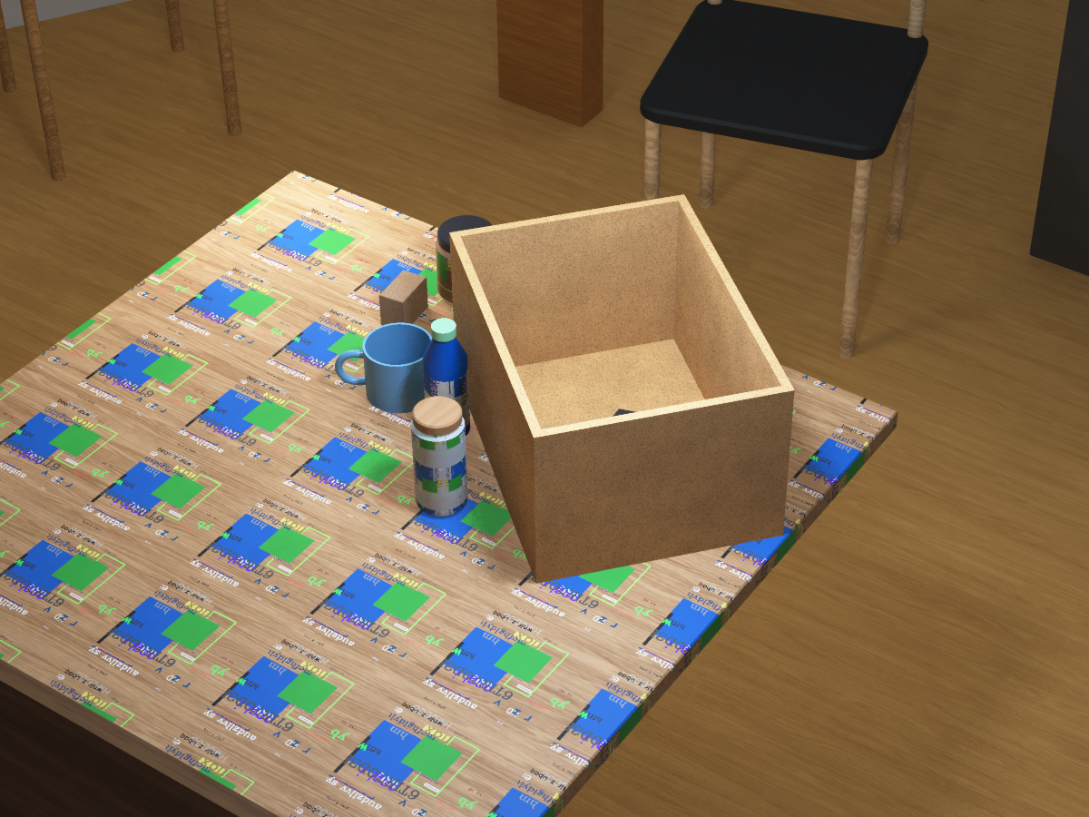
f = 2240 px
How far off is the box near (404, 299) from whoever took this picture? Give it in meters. 2.9 meters.
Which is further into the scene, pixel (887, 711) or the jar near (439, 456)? Pixel (887, 711).
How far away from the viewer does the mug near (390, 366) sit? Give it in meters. 2.8 meters.
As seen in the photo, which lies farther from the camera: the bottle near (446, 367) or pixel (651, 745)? Pixel (651, 745).
